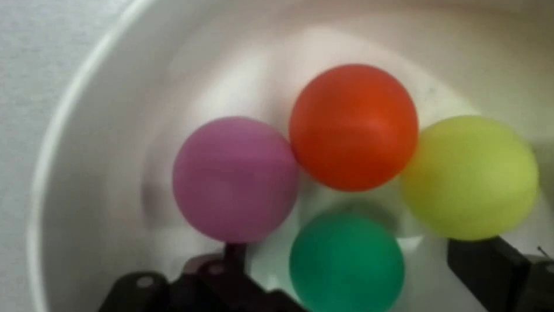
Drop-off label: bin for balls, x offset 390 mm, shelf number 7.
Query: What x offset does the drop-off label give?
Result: The label gives an x offset of 390 mm.
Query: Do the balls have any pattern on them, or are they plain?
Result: The balls look plain, each in a single solid colour with no visible pattern.
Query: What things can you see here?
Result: There are red, purple, yellow and green balls, a white round container, a grey surface and dark gripper parts.
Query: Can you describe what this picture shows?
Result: Four plain balls in different colours sit close together inside a round white container on a grey surface. Dark gripper parts reach in from the bottom edge of the view. The picture is a little blurry.
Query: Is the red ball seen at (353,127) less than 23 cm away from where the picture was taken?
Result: Yes.
